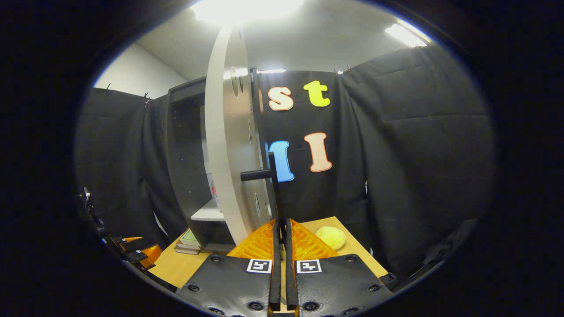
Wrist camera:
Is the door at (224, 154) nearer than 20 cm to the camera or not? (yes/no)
yes

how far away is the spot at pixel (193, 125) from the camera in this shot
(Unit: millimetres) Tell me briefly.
The depth of the spot at pixel (193, 125) is 558 mm.

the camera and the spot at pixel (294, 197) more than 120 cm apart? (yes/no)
no

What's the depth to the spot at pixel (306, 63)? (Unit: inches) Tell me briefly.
Seen from the camera, the spot at pixel (306, 63) lies at a depth of 36.7 in.

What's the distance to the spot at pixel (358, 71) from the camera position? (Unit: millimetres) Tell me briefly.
The distance between the lens and the spot at pixel (358, 71) is 768 mm.

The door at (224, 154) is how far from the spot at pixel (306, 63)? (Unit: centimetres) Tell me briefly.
distance from the spot at pixel (306, 63) to the door at (224, 154) is roughly 130.4 cm

